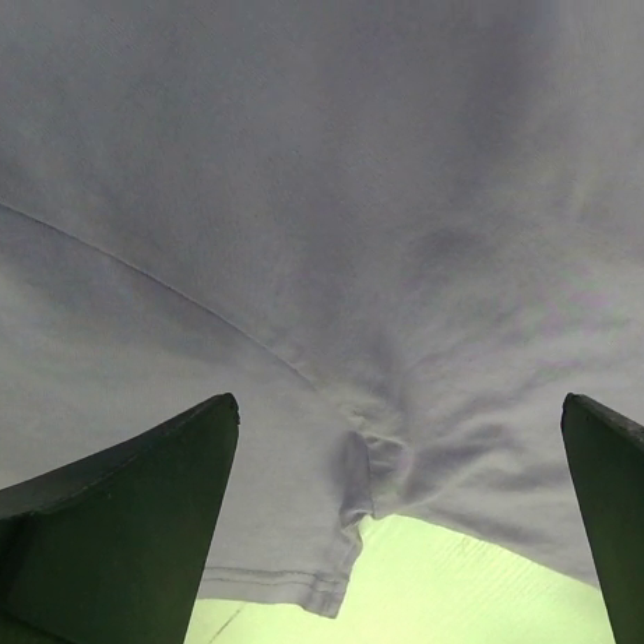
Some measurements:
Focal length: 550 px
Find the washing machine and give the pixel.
Not visible
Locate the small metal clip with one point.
Not in frame
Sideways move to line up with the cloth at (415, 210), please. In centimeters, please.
Right by 0.6 cm
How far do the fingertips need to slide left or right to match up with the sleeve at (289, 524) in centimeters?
Left by 4.1 cm
